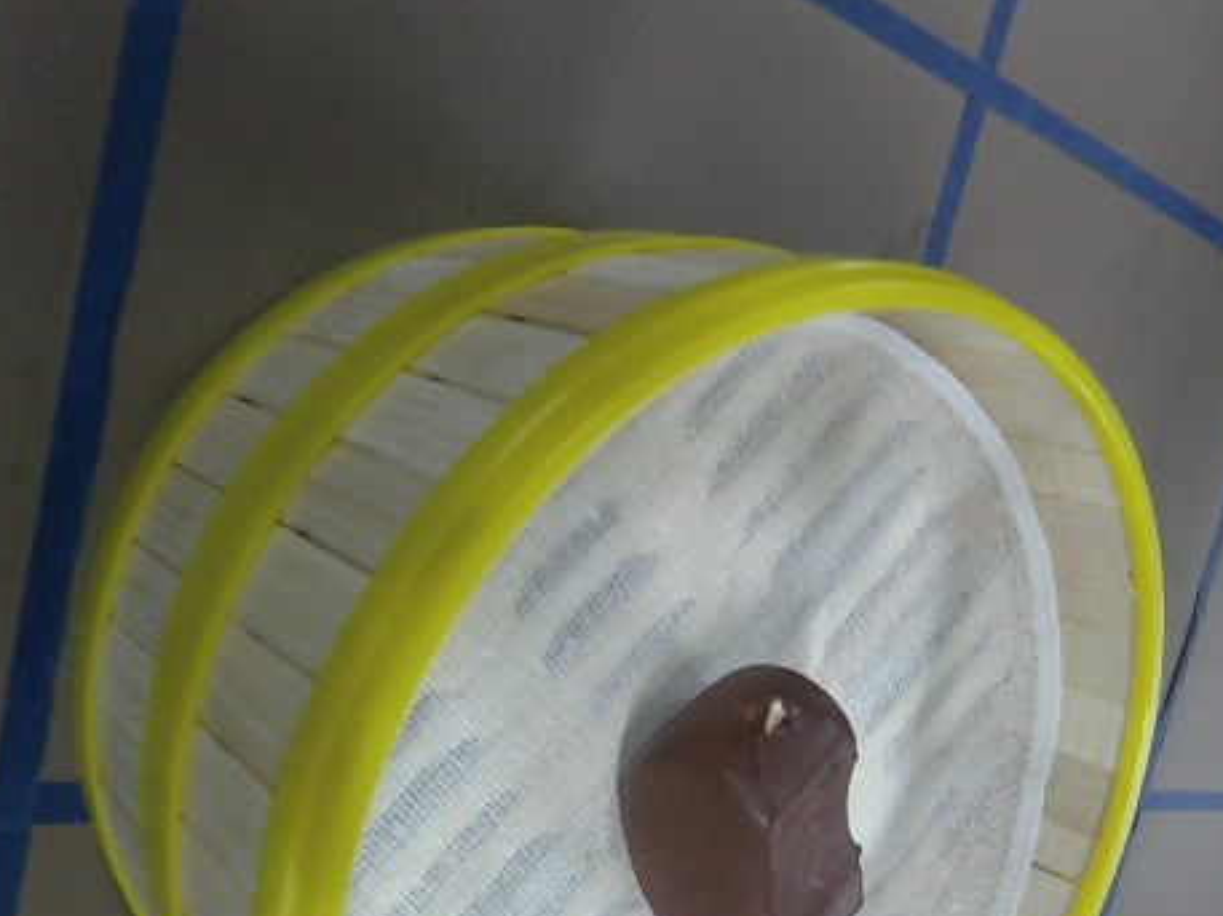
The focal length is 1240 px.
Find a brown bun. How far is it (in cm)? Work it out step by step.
Pixel: (745, 834)
Edges: (624, 835), (846, 823)
Span in pixels = √((846 − 624)² + (835 − 823)²) = 222 px
Real span ≈ 4.6 cm
Depth = focal length × real span ÷ span in pixels = 1240 × 4.6 ÷ 222 = 25.7 cm
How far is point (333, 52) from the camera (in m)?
0.266
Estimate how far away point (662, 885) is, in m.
0.254
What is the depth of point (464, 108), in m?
0.287
